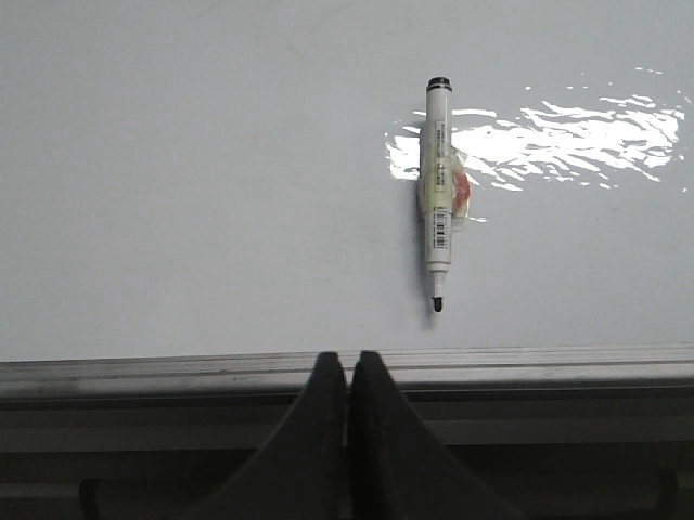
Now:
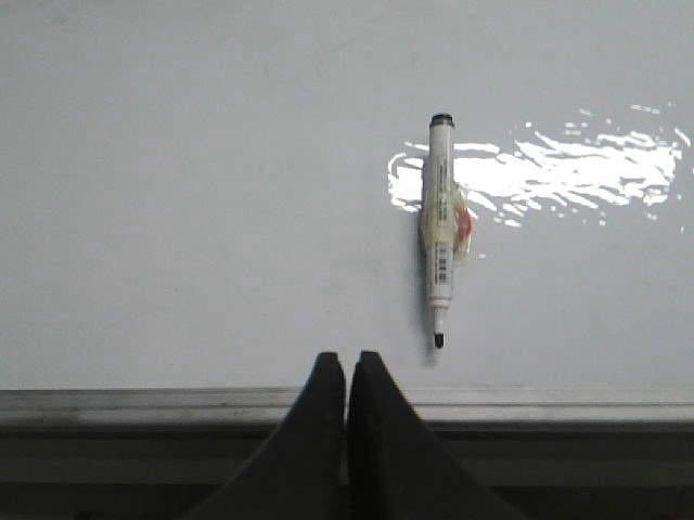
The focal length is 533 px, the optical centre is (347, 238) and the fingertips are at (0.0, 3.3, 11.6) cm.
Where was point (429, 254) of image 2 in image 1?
[427, 219]
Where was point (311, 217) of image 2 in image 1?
[307, 186]
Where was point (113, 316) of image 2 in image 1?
[108, 287]
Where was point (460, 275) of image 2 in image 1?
[459, 240]
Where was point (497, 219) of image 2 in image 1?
[496, 184]
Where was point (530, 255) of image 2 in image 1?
[530, 219]
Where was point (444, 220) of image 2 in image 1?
[441, 185]
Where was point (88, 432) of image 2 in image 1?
[88, 401]
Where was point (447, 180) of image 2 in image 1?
[444, 145]
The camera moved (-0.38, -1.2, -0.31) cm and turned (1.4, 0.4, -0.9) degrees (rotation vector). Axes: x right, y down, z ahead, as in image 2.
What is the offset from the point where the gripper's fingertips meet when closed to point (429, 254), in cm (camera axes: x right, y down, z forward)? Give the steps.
Same point in image 1: (427, 219)
Lens distortion: small
With the camera's turn undone = (427, 219) rotated by (-1.4, -0.4, 0.9) degrees = (423, 233)
Parallax in y = 233 - 254 = -21 px
Pixels from centre = 233 - 238 = -5 px
Depth = (focal length · move down - pixels from centre · move ahead) / parallax = (533 · (-1.2) - (-5) · (-0.31)) / (-21) = (-639.6 - 1.55) / (-21) = -641.15 / (-21) = 30.5 cm
Right of the camera = (x - centre x) · depth / focal length = (429 - 347) · 30.5 / 533 = 4.7 cm
Down from the camera = (y - centre y) · depth / focal length = (254 - 238) · 30.5 / 533 = 0.9 cm
Offset = (right, down, depth) - fingertips = (4.7, 0.9, 30.5) - (0.0, 3.3, 11.6) = (4.7, -2.4, 18.9) cm
Between the fingers? no
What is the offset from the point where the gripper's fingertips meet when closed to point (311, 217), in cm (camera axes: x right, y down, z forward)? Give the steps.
Same point in image 1: (307, 186)
Lens distortion: small
With the camera's turn undone = (307, 186) rotated by (-1.4, -0.4, 0.9) degrees = (304, 198)
Parallax in y = 198 - 217 = -19 px
Pixels from centre = 198 - 238 = -40 px
Depth = (focal length · move down - pixels from centre · move ahead) / parallax = (533 · (-1.2) - (-40) · (-0.31)) / (-19) = (-639.6 - 12.4) / (-19) = -652 / (-19) = 34.3 cm
Right of the camera = (x - centre x) · depth / focal length = (311 - 347) · 34.3 / 533 = -2.3 cm
Down from the camera = (y - centre y) · depth / focal length = (217 - 238) · 34.3 / 533 = -1.4 cm
Offset = (right, down, depth) - fingertips = (-2.3, -1.4, 34.3) - (0.0, 3.3, 11.6) = (-2.3, -4.7, 22.7) cm
Between the fingers? no
